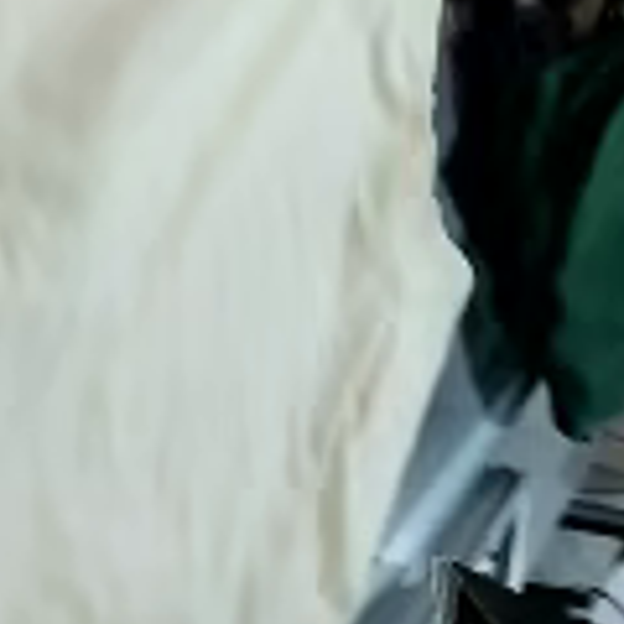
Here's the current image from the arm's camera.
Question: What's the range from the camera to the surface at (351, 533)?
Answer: 648 mm.

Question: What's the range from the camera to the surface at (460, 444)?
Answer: 844 mm.

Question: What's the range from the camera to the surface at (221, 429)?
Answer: 493 mm.

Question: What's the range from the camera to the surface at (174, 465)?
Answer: 463 mm.

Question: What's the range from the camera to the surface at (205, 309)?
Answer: 466 mm.

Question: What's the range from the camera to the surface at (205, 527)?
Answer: 495 mm.

